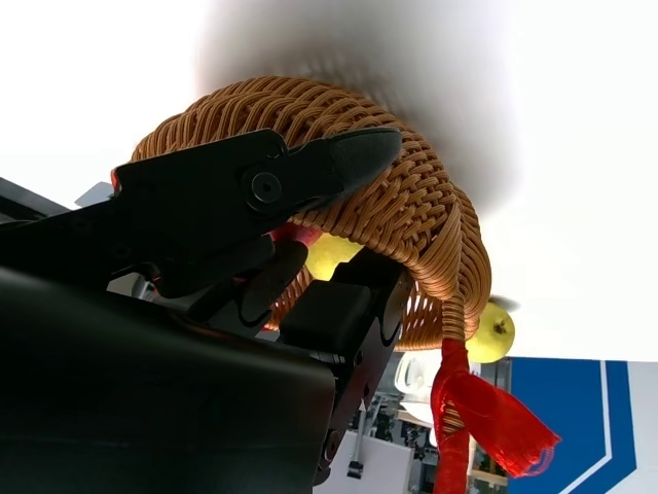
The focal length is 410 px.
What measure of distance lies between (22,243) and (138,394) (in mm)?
31

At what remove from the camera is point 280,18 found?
6.73 inches

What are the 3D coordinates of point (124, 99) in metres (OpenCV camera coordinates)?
(-0.124, -0.090, 0.240)

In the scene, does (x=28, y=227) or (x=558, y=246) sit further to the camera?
(x=558, y=246)

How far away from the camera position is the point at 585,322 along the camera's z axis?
15.55 inches

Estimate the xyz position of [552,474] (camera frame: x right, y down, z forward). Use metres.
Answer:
(0.525, 0.536, 0.954)

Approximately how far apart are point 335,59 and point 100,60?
0.427ft

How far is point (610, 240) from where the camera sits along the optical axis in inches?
10.35

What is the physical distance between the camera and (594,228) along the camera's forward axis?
0.256 meters

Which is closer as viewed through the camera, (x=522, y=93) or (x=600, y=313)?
(x=522, y=93)

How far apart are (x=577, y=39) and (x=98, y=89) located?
0.246 metres

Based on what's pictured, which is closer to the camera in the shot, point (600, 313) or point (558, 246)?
point (558, 246)

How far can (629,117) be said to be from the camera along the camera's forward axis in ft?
0.587

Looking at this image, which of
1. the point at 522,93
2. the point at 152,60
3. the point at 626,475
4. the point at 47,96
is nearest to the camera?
the point at 522,93

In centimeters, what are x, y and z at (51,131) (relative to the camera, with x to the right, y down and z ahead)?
(-20.0, -8.5, 28.6)

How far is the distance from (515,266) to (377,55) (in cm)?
21.6

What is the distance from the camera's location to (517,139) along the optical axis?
0.670ft

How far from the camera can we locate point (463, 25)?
0.158m

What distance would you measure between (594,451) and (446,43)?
108.8cm

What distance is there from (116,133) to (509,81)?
243 millimetres

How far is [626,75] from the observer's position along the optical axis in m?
0.162

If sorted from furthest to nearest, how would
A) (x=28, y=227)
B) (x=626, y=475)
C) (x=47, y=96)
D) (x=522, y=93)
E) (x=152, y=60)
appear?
1. (x=626, y=475)
2. (x=47, y=96)
3. (x=152, y=60)
4. (x=522, y=93)
5. (x=28, y=227)

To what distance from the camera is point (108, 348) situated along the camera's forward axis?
60 millimetres
